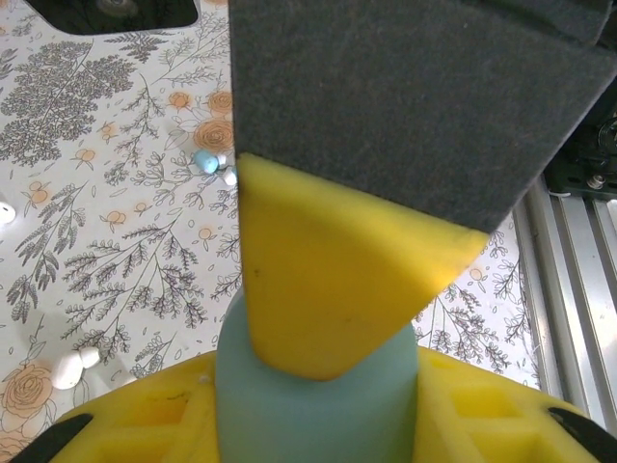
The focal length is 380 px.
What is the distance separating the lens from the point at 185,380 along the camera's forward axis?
0.075 meters

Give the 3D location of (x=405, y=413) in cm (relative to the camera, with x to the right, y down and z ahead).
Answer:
(1.7, 3.3, 6.8)

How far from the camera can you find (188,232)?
276mm

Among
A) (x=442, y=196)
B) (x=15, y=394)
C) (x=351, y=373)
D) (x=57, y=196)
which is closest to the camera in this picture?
(x=442, y=196)

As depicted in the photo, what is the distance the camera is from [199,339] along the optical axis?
0.239 meters

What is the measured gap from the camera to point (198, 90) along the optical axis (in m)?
0.349

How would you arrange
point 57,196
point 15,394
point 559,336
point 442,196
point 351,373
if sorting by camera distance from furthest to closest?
point 57,196 > point 559,336 > point 15,394 > point 351,373 > point 442,196

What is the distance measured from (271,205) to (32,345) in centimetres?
25.8

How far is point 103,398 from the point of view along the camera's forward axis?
0.068 meters

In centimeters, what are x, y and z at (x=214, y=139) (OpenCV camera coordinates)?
(-8.3, -7.9, 32.2)

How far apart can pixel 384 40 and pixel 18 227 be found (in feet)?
1.034

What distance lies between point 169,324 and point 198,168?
0.128 metres

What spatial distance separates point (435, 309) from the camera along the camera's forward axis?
0.859 ft

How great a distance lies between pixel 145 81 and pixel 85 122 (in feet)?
0.221

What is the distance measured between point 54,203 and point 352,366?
0.976 ft

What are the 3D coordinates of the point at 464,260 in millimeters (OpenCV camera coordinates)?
(19, 4, 48)

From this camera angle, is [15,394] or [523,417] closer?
[523,417]

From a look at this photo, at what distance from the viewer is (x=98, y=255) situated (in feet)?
0.859

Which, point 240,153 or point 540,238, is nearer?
point 240,153

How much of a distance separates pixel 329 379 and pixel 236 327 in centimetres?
2.0

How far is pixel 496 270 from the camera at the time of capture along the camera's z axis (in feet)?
0.921

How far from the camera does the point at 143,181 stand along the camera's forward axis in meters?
0.294

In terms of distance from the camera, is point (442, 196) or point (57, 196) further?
point (57, 196)
